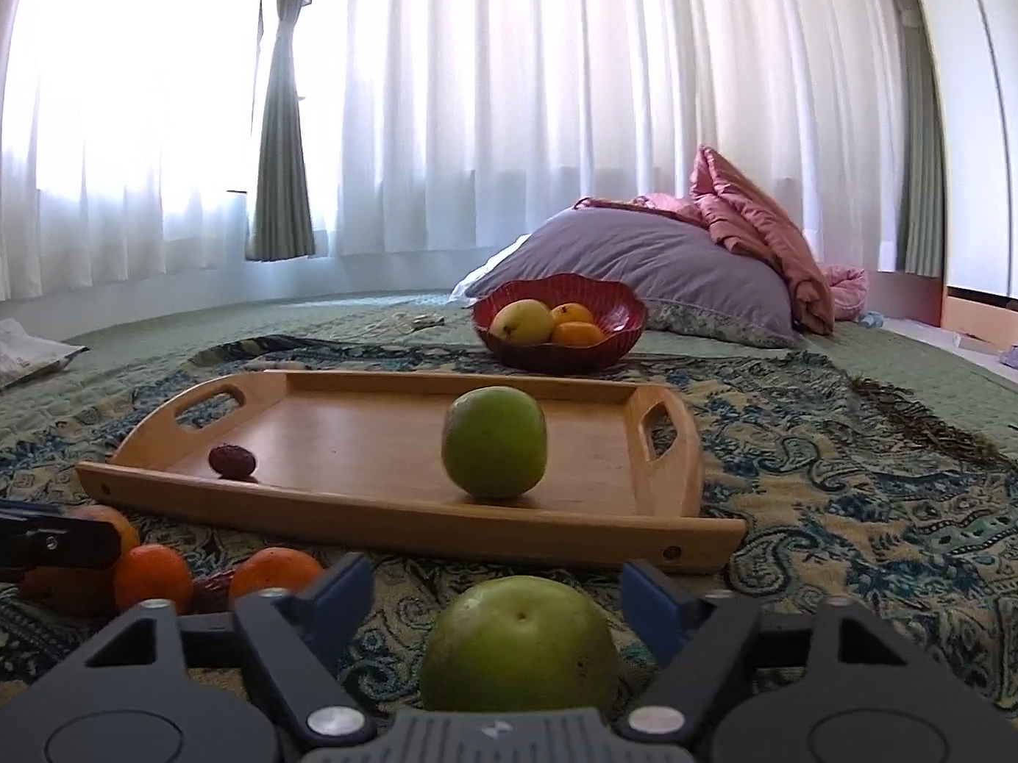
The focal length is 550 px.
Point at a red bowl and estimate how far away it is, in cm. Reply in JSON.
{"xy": [617, 309], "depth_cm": 68.0}
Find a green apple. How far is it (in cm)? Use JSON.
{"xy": [515, 645], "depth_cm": 11.1}
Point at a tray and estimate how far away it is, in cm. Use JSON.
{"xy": [343, 445], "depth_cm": 36.1}
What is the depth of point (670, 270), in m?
0.950
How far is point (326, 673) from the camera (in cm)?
6.7
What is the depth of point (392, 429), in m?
0.390
